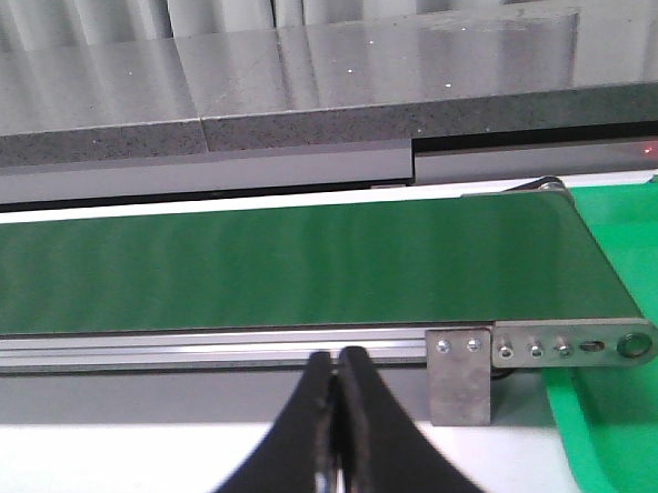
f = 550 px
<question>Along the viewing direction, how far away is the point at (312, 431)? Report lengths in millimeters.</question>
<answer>81</answer>
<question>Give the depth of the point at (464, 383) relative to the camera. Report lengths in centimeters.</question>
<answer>29.9</answer>
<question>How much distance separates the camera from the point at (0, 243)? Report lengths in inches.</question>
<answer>16.9</answer>
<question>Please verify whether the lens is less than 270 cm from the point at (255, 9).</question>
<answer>Yes</answer>
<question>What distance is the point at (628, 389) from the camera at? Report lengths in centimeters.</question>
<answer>32.0</answer>
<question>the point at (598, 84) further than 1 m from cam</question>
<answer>No</answer>
